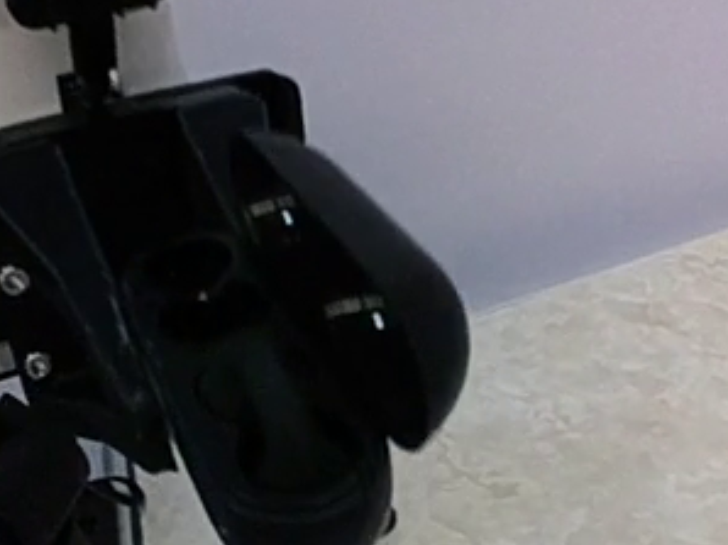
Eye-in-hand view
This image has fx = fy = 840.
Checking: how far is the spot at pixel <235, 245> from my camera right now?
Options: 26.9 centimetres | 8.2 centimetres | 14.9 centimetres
14.9 centimetres
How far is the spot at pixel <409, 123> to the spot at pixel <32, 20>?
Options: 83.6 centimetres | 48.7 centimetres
48.7 centimetres
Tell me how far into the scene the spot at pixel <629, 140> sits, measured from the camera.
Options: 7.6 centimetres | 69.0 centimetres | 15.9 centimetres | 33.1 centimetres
69.0 centimetres
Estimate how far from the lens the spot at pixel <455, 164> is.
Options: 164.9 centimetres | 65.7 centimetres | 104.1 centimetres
65.7 centimetres
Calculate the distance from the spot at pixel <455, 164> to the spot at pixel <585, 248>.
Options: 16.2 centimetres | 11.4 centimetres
16.2 centimetres
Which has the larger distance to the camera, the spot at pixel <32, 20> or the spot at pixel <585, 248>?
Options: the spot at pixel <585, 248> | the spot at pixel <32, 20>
the spot at pixel <585, 248>
